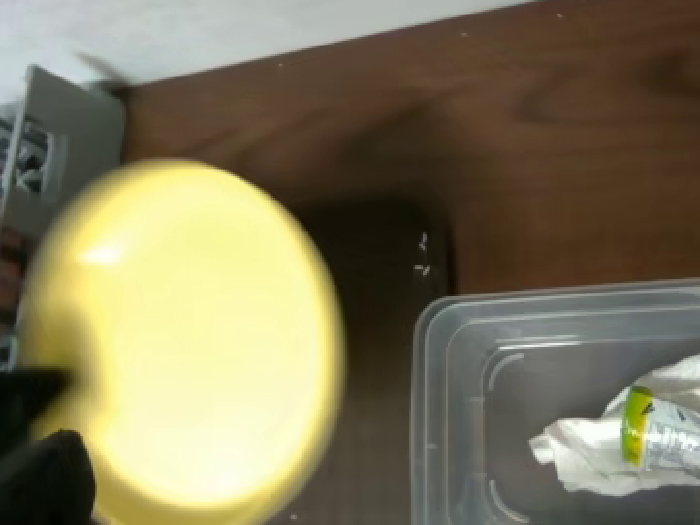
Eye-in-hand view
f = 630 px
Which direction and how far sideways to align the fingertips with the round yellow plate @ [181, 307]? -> Left 10.6 centimetres.
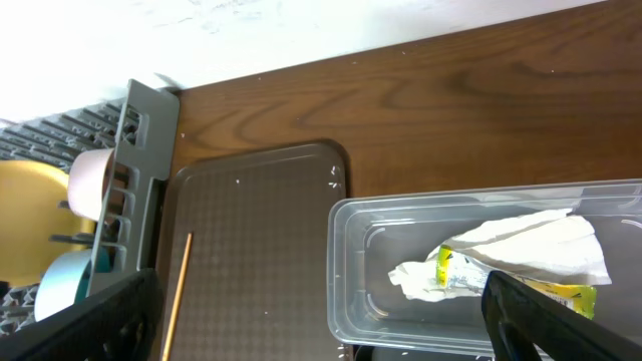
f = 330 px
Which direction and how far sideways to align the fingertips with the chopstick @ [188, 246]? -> Left 19.9 centimetres.
